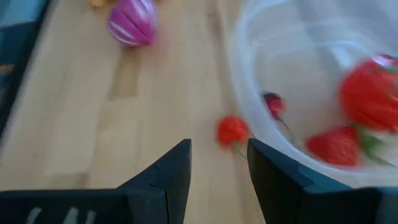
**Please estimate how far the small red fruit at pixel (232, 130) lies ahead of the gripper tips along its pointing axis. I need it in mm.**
50 mm.

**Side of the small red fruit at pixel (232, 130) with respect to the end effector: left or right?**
Right.

